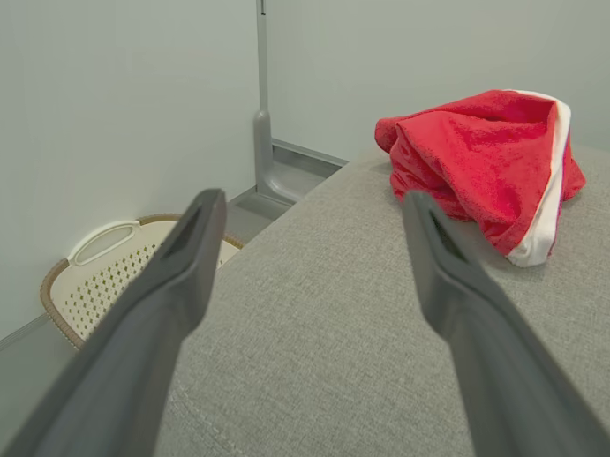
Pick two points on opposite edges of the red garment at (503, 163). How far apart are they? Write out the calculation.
Real size ≈ 12.8 cm
Opposite edges: (414, 114), (567, 198)
Size in pixels = √((567 − 414)² + (198 − 114)²) = 175 px
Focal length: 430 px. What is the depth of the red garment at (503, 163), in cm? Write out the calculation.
Depth = focal length × real size ÷ size in pixels = 430 × 12.8 ÷ 175 = 31.5 cm
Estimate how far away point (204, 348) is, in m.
0.264
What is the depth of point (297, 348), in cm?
25.6
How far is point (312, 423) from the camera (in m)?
0.222
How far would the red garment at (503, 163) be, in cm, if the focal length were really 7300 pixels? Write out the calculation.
Depth = focal length × real size ÷ size in pixels = 7300 × 12.8 ÷ 175 = 533.9 cm
